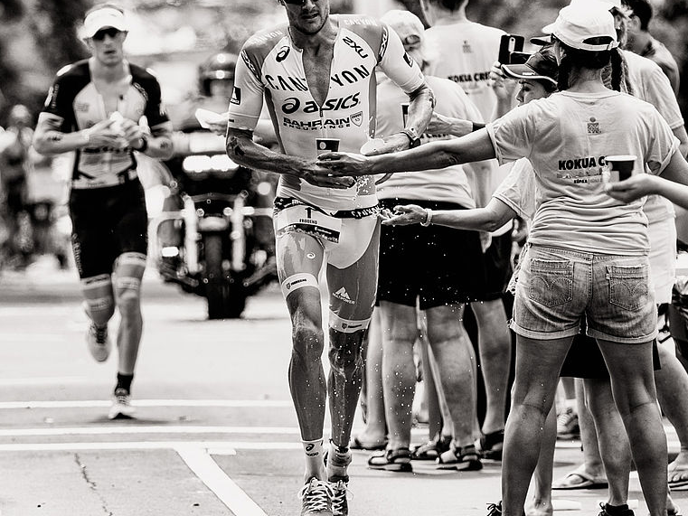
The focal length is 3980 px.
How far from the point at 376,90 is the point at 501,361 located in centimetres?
279

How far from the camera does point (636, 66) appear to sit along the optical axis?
1890 cm

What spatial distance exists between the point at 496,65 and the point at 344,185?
16.1ft

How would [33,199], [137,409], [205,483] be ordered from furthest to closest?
[33,199] > [137,409] > [205,483]

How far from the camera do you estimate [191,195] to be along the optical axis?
129 ft

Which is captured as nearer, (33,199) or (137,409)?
(137,409)

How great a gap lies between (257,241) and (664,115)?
69.9 ft

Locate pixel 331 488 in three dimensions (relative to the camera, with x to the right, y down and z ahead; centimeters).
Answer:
(-5, 97, 1682)

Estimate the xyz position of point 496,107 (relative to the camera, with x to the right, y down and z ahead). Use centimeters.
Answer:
(89, -87, 2310)

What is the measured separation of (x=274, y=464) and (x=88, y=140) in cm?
348

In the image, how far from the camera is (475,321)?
75.1ft

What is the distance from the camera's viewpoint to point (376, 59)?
17.5m

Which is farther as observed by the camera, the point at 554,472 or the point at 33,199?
the point at 33,199

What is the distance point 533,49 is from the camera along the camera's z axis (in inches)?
719

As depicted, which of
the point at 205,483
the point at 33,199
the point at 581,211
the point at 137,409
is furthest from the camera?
the point at 33,199

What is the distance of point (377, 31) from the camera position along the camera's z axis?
17527 millimetres

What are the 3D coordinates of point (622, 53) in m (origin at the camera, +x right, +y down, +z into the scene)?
(1.30, -0.96, 18.57)

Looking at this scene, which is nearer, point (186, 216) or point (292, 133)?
point (292, 133)

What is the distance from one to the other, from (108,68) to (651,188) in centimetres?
1309

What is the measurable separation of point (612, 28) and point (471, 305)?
6.49m

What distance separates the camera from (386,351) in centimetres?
2083

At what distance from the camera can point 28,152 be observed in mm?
58873

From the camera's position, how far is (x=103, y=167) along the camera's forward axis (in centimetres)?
2425
